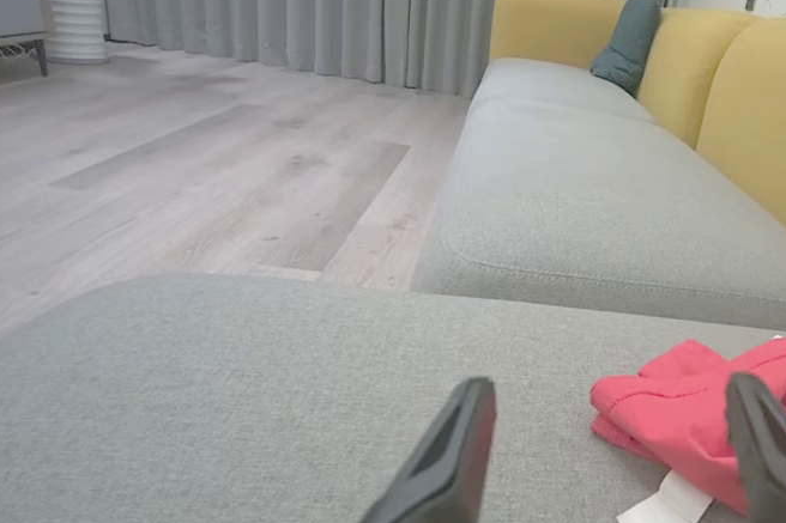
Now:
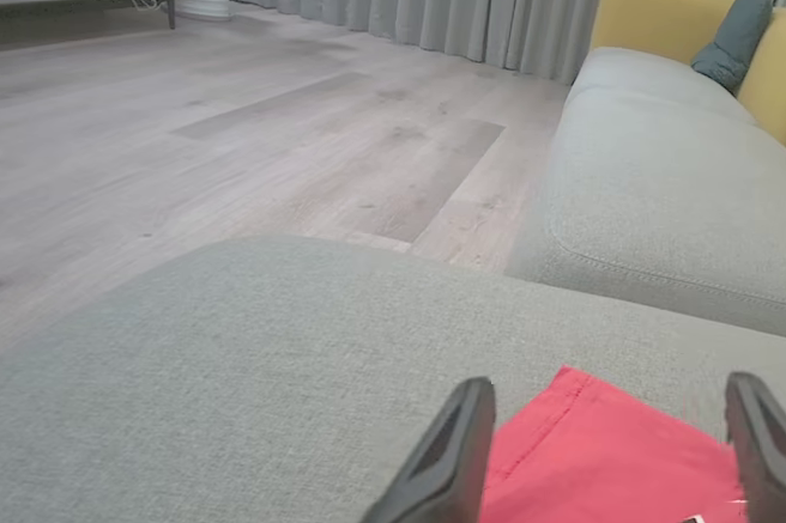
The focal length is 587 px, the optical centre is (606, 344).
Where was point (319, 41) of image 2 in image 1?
[206, 75]
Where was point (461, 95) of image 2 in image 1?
[363, 118]
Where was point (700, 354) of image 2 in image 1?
[588, 343]
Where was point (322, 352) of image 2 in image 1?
[205, 381]
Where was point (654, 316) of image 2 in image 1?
[545, 312]
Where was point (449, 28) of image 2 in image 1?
[344, 51]
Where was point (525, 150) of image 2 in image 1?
[433, 167]
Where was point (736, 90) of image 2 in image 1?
[635, 91]
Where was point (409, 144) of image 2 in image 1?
[310, 172]
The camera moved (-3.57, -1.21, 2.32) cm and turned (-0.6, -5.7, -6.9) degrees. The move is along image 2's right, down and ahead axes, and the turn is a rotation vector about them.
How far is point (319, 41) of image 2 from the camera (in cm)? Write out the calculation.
In image 1: (206, 75)
Lens distortion: too large to triangulate
Depth by eye ≈ 287.6 cm
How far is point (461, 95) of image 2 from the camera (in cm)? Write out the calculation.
In image 1: (363, 118)
Lens distortion: small
Without the rotation = (363, 118) rotated by (0.6, 5.7, 6.9) degrees = (456, 95)
Disparity in x = 456 − 461 = -5 px, too small to triangulate
Depth by eye ≈ 258.0 cm
